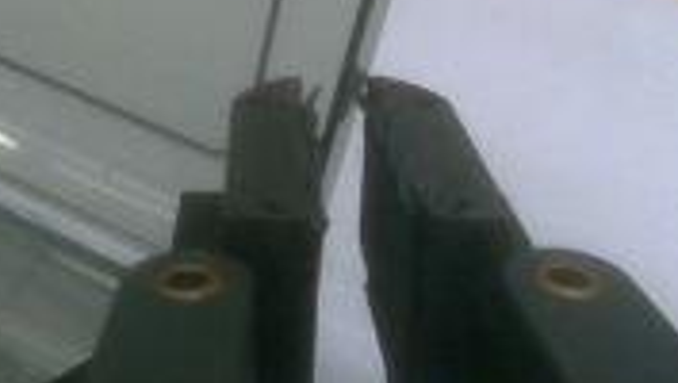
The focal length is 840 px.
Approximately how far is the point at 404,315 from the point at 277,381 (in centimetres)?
1.3

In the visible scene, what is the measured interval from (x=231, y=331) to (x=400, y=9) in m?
0.17

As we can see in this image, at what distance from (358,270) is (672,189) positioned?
7.6 centimetres

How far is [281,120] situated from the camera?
9.5 centimetres

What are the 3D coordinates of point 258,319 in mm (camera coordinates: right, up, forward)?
(-7, -11, 77)

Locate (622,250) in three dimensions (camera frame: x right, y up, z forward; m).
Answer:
(0.058, -0.012, 0.183)

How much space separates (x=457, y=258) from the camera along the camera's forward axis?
0.254 ft

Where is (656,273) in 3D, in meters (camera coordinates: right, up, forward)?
(0.064, -0.016, 0.180)

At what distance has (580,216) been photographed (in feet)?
0.61

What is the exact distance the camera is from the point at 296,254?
0.08 metres

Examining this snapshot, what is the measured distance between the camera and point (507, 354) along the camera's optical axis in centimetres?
6.7

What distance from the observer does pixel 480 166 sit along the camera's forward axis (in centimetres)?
8.6

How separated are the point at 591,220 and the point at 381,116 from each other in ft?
0.34

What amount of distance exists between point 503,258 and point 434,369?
0.045 ft

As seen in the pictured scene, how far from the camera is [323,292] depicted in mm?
166

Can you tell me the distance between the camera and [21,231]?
0.12 meters

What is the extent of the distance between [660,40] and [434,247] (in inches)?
6.70

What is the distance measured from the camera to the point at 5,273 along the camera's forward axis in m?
0.13
